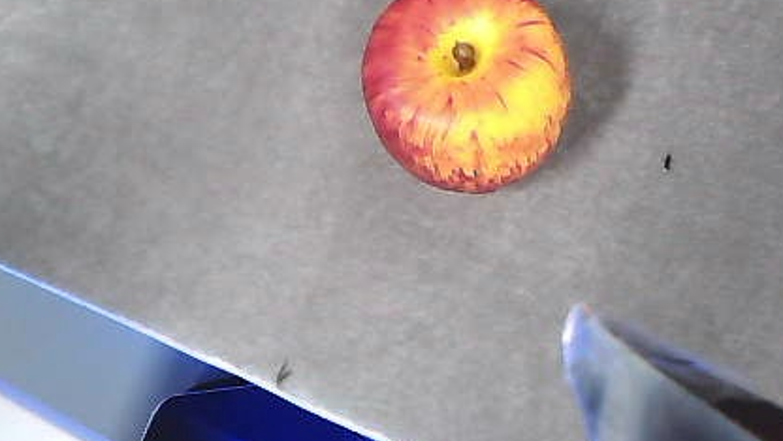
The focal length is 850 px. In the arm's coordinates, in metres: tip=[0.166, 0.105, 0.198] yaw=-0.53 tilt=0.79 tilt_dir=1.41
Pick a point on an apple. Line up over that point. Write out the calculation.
Apple: at (465, 65)
Spot straight below the gripper: (463, 418)
Gap right in the image ≈ 0.017 m
Gap up in the image ≈ 0.107 m
Image right, in the arm's axes = (cos(yaw), sin(yaw)) = (cos(-0.53), sin(-0.53)) = (0.863, -0.506)
Image up, in the arm's axes = (-sin(yaw), cos(yaw)) = (0.506, 0.863)
Move = gap right * image right + gap up * image up = 0.017 * (0.863, -0.506) + 0.107 * (0.506, 0.863) = (0.069, 0.084) m
New position = tip + move = (0.166, 0.105) + (0.069, 0.084) = (0.235, 0.189) m
Length of the move = sqrt(0.069^2 + 0.084^2) = 0.109 m
Lined up before moving (within 0.02 m)? 0.109 >= 0.02, so no
